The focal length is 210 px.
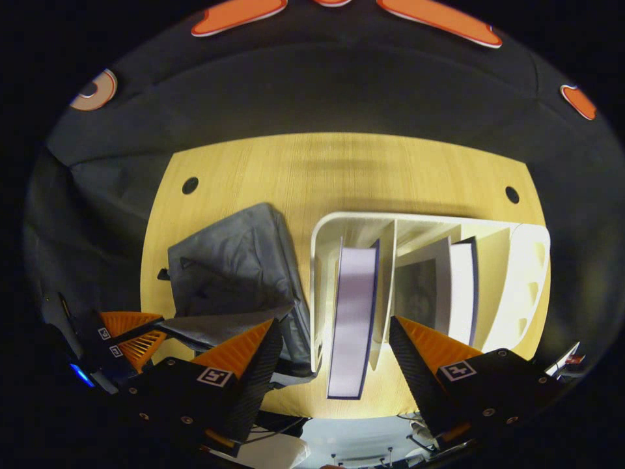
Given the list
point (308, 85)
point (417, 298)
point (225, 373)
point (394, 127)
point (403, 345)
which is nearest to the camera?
point (225, 373)

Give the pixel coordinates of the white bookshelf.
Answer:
(318, 260)

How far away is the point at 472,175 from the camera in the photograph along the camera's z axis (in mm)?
410

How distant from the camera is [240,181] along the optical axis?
1.491 feet

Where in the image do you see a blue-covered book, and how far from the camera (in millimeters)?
[351,312], 151 millimeters

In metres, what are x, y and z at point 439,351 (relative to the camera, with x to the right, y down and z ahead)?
(0.067, 0.072, 0.080)

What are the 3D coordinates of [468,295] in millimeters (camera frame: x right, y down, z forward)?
(128, 57, 130)

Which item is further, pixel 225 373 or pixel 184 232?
pixel 184 232

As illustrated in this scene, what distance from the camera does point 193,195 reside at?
46.2 cm

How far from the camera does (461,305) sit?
12.9 cm

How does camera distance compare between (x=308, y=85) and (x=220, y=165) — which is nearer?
(x=308, y=85)

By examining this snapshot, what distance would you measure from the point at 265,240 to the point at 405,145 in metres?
0.431

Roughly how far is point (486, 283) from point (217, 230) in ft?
1.591

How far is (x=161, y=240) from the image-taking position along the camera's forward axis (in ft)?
1.431

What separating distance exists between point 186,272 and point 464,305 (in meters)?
0.431

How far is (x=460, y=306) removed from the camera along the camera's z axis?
129 millimetres

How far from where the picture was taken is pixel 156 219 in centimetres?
46.0

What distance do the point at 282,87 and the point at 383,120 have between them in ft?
0.799

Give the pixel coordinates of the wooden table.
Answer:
(340, 169)

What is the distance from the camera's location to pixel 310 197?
1.389 feet
